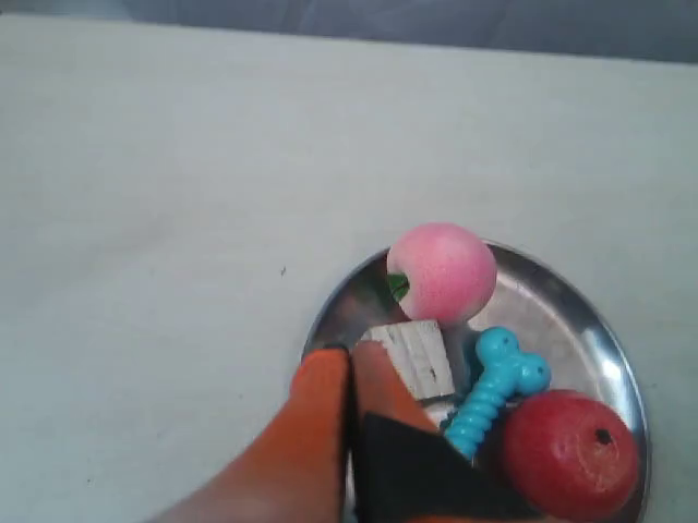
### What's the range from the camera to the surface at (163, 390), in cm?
approx. 36 centimeters

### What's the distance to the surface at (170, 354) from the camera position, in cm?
approx. 37 centimeters

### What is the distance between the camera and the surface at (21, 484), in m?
approx. 0.32 meters

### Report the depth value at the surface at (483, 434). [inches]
approx. 14 inches

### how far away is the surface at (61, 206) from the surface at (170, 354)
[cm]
approx. 14 centimeters

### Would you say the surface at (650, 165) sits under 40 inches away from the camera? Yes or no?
yes

